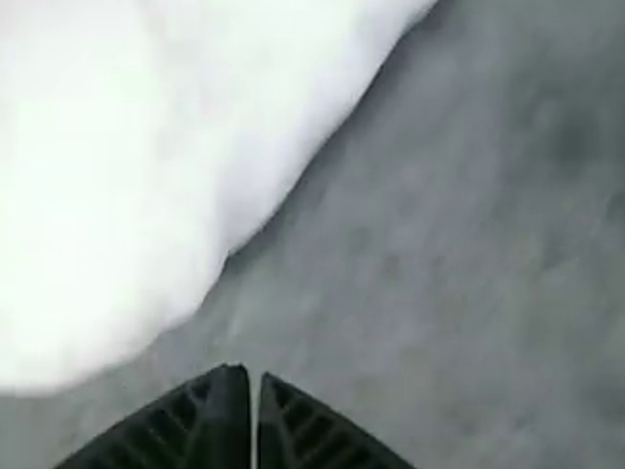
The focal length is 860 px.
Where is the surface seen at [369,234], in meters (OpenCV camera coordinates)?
(0.013, 0.000, 0.204)

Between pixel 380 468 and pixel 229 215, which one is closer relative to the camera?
pixel 380 468

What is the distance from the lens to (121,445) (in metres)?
0.11

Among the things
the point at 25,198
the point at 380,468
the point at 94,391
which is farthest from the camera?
the point at 94,391

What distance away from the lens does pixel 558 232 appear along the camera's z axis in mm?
204

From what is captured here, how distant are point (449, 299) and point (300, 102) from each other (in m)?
0.06

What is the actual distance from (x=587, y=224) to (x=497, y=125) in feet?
0.11

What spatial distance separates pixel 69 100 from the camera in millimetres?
188

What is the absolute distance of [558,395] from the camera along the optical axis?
0.22 metres

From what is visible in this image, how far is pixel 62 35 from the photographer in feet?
0.60

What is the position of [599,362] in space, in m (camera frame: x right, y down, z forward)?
(0.072, 0.033, 0.218)

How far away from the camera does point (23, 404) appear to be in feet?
0.74

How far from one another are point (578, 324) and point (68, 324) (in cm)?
12.4

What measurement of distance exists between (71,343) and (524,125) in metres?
0.12

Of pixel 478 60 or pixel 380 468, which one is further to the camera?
pixel 478 60

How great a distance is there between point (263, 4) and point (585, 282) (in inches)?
3.98

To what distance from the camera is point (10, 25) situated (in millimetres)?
183

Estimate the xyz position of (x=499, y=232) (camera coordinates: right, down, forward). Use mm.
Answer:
(44, 0, 204)

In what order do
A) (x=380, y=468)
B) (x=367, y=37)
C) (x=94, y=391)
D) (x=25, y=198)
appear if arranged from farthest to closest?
(x=94, y=391) > (x=25, y=198) > (x=367, y=37) > (x=380, y=468)

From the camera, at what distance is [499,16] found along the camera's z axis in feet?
0.60

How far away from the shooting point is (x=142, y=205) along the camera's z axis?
19.5 cm

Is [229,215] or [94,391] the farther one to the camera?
[94,391]

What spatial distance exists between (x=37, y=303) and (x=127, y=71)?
0.06 metres
